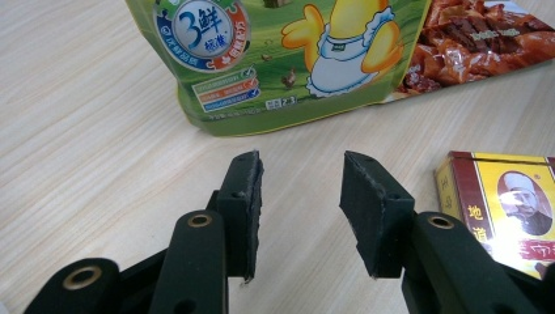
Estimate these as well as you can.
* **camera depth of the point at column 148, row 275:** 64 mm
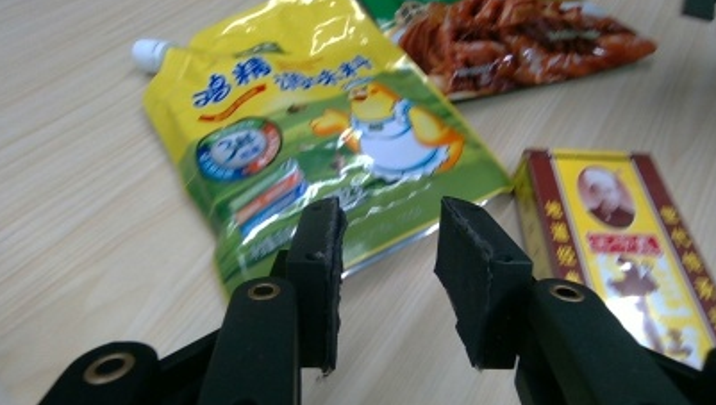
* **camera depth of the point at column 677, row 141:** 216 mm
